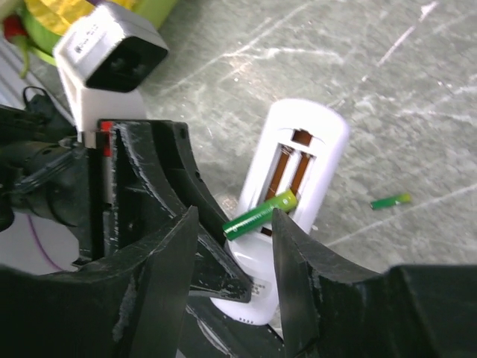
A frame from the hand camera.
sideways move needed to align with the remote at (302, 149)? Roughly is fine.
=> About 35 mm to the right.
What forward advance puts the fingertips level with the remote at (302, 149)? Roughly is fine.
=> 27 mm ahead.
